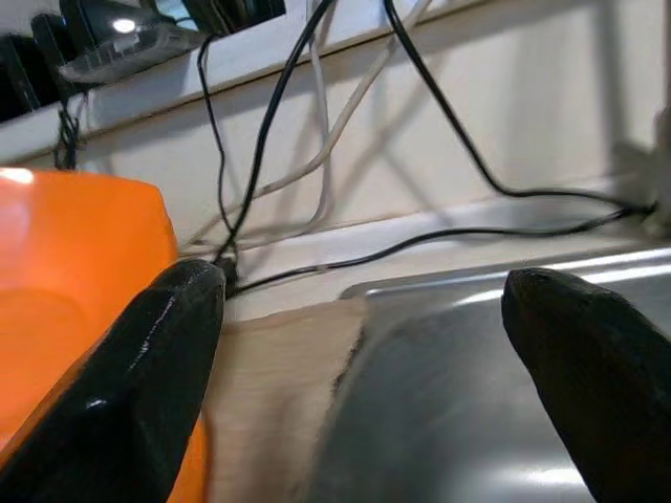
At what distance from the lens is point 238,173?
451 millimetres

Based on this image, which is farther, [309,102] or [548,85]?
[309,102]

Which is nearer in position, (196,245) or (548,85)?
(548,85)

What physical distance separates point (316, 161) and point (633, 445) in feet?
0.99

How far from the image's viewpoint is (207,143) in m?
0.45

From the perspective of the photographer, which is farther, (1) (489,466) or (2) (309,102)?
(2) (309,102)

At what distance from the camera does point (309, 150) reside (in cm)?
42.5

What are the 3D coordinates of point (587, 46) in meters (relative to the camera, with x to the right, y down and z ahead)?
(0.204, -0.162, 0.336)

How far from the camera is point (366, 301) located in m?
0.32

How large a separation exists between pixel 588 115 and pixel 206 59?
1.130ft

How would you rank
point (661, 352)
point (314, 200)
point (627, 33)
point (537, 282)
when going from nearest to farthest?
point (661, 352) < point (537, 282) < point (627, 33) < point (314, 200)

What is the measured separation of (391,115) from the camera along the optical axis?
39.3cm

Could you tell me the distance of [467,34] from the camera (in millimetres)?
353

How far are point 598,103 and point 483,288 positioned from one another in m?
0.19

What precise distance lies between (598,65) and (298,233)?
0.31 metres

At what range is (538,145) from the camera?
0.37m

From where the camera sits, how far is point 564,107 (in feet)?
1.17

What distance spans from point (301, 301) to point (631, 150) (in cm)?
28.0

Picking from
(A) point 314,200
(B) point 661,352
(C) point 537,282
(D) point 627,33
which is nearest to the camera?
(B) point 661,352

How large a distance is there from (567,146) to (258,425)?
0.34 meters

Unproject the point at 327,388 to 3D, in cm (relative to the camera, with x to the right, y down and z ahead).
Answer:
(-0.5, 7.9, 23.1)

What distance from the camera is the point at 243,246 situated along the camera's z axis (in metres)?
0.48

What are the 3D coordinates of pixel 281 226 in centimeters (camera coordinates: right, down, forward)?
(-6.0, -2.1, 46.5)
